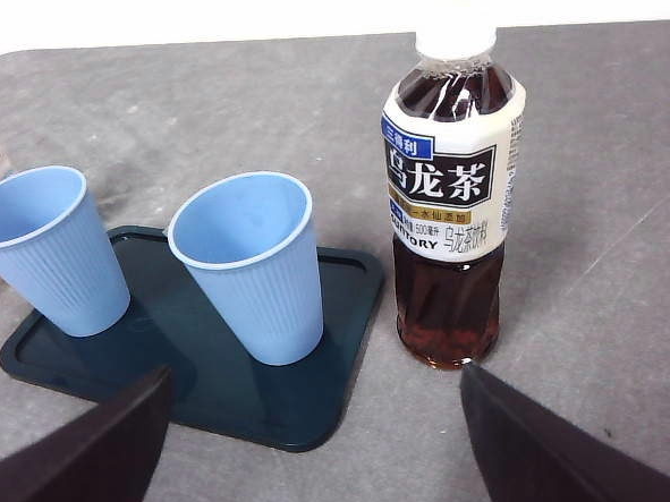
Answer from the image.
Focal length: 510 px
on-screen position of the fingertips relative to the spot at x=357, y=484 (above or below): above
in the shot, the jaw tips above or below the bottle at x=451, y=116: below
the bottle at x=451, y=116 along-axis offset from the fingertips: 10.0 centimeters
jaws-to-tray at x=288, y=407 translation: 1.8 centimeters left, then 12.5 centimeters down, then 15.4 centimeters forward
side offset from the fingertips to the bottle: 5.2 centimeters right
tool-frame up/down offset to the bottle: 5.2 centimeters up
